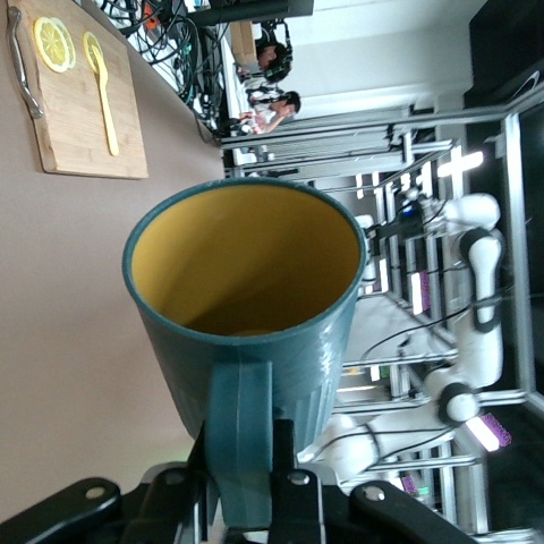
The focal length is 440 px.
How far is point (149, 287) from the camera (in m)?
0.156
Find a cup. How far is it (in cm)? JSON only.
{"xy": [241, 269], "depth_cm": 19.7}
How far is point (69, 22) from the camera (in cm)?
58.2
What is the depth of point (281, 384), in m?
0.137
